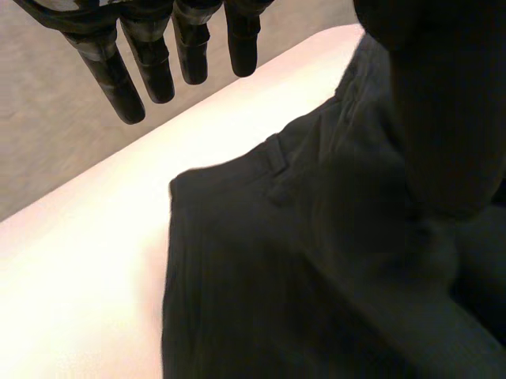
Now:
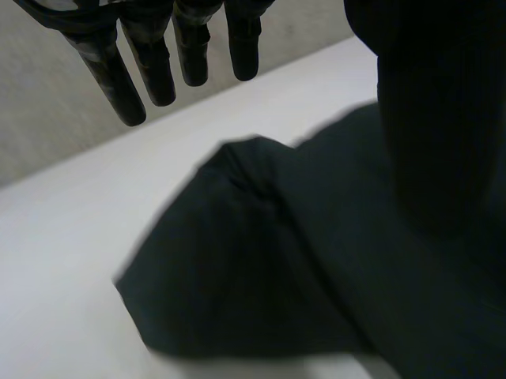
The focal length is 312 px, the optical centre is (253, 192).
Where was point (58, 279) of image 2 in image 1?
out of view
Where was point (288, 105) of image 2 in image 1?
[212, 145]
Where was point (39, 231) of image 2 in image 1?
out of view
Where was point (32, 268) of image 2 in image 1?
out of view
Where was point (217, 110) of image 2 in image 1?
[132, 163]
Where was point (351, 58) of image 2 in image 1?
[265, 87]
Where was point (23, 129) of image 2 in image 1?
out of view
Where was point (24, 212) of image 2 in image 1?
out of view
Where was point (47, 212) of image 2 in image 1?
out of view
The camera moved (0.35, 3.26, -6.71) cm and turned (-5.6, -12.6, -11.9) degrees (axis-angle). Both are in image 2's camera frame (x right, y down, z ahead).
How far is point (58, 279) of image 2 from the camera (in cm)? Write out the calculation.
In image 1: out of view, so can't triangulate
Estimated depth ≈ 36.0 cm
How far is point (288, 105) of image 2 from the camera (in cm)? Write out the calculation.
In image 1: (212, 145)
Lens distortion: small
With the camera's turn undone = (212, 145) rotated by (5.6, 12.6, 11.9) degrees = (294, 113)
Parallax in y = 113 − 105 = 8 px, too small to triangulate
Estimated depth ≈ 59.1 cm
